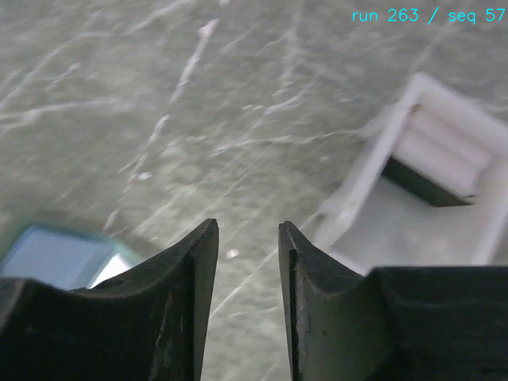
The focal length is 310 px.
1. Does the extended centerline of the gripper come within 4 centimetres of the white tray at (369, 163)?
no
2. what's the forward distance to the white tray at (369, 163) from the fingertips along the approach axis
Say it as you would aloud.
nine centimetres
